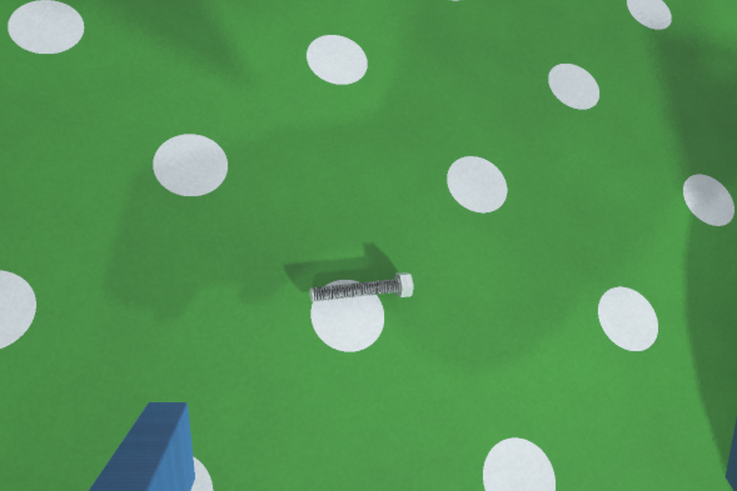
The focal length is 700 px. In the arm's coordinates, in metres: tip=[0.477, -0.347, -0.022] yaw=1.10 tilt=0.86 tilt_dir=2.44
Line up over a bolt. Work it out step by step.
Bolt: pixel (365, 289)
Where the gripper would land if lowered straight down: (387, 477)
Error right in the picture ~ -0.006 m
Error up in the picture ~ 0.035 m
Picture right, in the arm's axes = (cos(yaw), sin(yaw)) = (cos(1.10), sin(1.10)) = (0.454, 0.891)
Picture up, in the arm's axes = (-sin(yaw), cos(yaw)) = (-0.891, 0.454)
Move = error right * picture right + error up * picture up = -0.006 * (0.454, 0.891) + 0.035 * (-0.891, 0.454) = (-0.034, 0.011) m
Target = tip + move = (0.477, -0.347) + (-0.034, 0.011) = (0.443, -0.336) m
Distance to move = sqrt((-0.034)**2 + 0.011**2) = 0.036 m
Lined up to begin with (within 0.02 m)? 0.036 >= 0.02, so no
